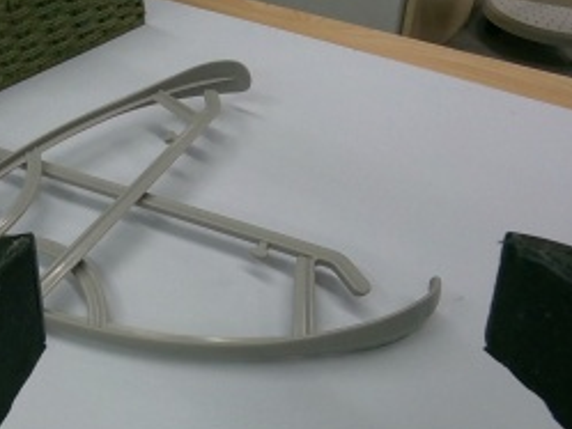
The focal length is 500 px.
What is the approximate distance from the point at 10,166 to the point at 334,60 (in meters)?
0.292

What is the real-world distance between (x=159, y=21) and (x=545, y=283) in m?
0.526

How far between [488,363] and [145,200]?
20.2cm

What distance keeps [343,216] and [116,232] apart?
0.457 ft

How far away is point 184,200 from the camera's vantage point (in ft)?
1.050

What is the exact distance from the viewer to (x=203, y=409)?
217mm

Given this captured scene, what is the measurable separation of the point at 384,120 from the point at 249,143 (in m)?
0.106

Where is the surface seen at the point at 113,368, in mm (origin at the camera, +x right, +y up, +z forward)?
(-82, -74, 229)

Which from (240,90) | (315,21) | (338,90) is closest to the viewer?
(240,90)

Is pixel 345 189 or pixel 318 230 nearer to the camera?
pixel 318 230

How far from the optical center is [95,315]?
0.244 meters

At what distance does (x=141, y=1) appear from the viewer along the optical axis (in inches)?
20.04

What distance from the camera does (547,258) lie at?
87mm

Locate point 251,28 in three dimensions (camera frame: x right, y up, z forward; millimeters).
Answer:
(-37, 190, 513)

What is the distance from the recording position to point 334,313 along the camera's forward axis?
0.849 ft

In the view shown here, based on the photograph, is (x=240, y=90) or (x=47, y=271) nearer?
(x=47, y=271)

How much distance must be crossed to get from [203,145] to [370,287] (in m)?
0.166

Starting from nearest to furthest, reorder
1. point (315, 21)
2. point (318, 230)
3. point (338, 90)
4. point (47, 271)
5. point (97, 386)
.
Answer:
point (97, 386) < point (47, 271) < point (318, 230) < point (338, 90) < point (315, 21)

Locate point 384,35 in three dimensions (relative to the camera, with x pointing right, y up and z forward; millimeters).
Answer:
(101, 187, 542)

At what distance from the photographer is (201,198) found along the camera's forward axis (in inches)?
12.67

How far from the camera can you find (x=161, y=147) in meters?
0.362

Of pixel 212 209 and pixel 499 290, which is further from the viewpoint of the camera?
pixel 212 209

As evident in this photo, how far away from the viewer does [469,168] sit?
1.146 ft
